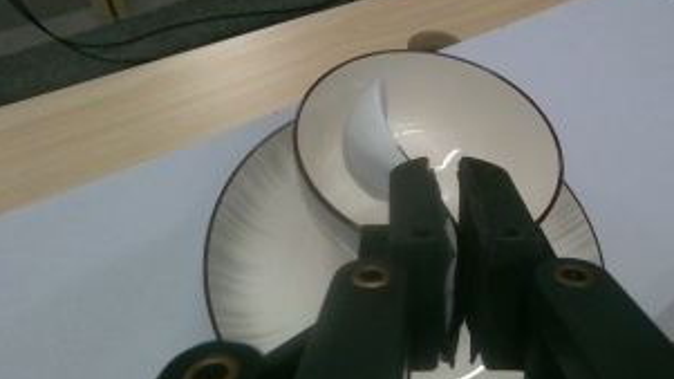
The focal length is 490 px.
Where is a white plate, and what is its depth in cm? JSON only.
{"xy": [274, 261], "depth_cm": 22.6}
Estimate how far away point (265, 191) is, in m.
0.237
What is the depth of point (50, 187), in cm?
26.9
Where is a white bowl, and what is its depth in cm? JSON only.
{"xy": [460, 113], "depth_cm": 24.1}
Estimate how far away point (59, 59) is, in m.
1.224
